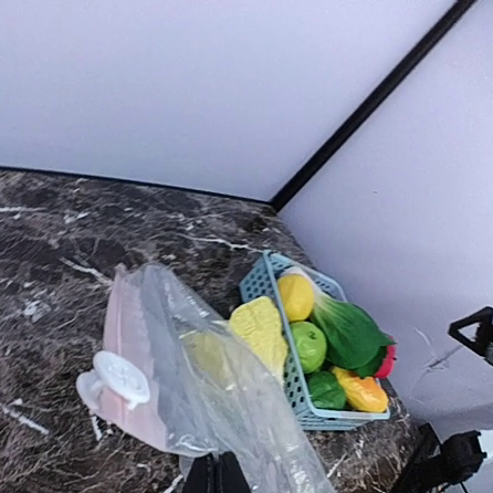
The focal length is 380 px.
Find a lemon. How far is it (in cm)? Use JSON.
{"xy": [296, 290], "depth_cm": 55.3}
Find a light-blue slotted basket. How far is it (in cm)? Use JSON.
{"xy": [259, 282], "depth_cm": 61.2}
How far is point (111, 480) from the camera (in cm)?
32.5
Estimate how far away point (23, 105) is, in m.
0.463
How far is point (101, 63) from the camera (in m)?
0.476
